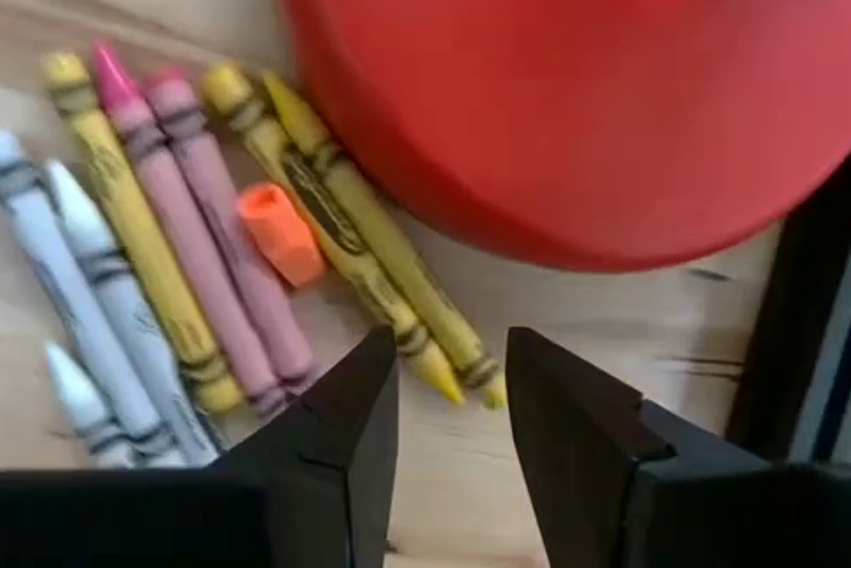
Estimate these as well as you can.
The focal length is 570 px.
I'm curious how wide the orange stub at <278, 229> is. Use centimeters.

1.2 cm

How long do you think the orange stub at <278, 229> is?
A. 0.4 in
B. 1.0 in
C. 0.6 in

B. 1.0 in

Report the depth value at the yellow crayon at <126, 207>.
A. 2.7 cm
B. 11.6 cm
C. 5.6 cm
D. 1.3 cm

B. 11.6 cm

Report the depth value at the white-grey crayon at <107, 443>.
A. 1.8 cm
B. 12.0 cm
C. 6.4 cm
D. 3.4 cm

B. 12.0 cm

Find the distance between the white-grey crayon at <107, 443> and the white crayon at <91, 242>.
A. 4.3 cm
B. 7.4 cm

A. 4.3 cm

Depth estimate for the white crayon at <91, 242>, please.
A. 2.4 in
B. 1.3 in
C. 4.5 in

C. 4.5 in

